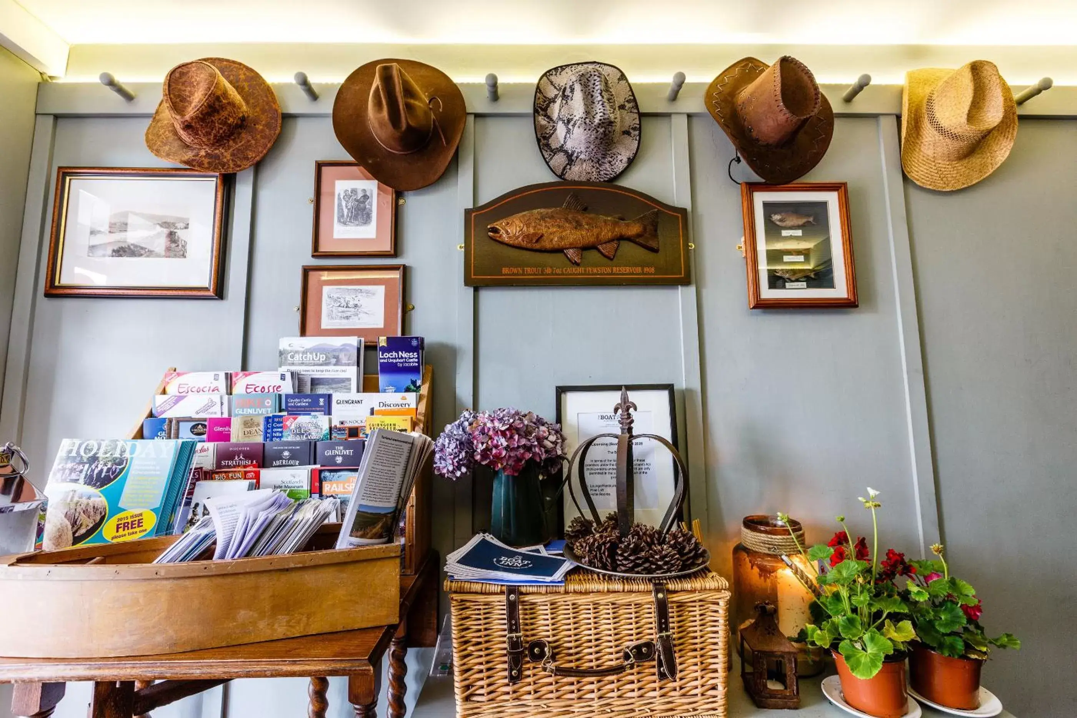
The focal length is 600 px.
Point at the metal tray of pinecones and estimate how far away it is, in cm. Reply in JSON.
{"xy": [633, 549], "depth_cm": 116.6}
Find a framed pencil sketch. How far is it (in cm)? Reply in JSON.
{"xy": [136, 234], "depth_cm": 162.1}
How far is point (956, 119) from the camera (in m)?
1.57
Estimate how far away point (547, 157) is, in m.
1.64
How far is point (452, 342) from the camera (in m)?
1.60
